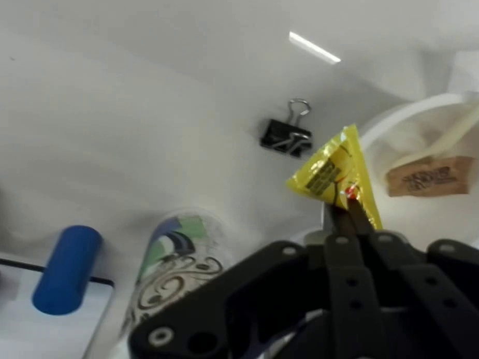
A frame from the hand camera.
- Sweeping the black binder clip farther from the blue cylinder at (67,270): fingers go on which side of the black binder clip, left or right, in the camera view?
(1) left (2) right
- 1
- If an outpainting tool extended the scene outward past the patterned paper cup, away from the yellow sachet at (338,167), which border would grow, right or left?
(1) left (2) right
- 1
- After rotating the photo 90 degrees clockwise, is the blue cylinder at (67,270) higher or lower than the patterned paper cup?
(1) lower (2) higher
- 2
- If two balls were rolled at equal speed straight from the camera, one to the black binder clip and one to the yellow sachet at (338,167), which object would be hit later, the yellow sachet at (338,167) or the black binder clip?
(1) the black binder clip (2) the yellow sachet
- 1
- Relative to the yellow sachet at (338,167), does the black binder clip belong to the foreground or the background of the shot?
(1) the background (2) the foreground
- 1
- Of right or left, which half of the picture contains the yellow sachet at (338,167)?
(1) right (2) left
- 1
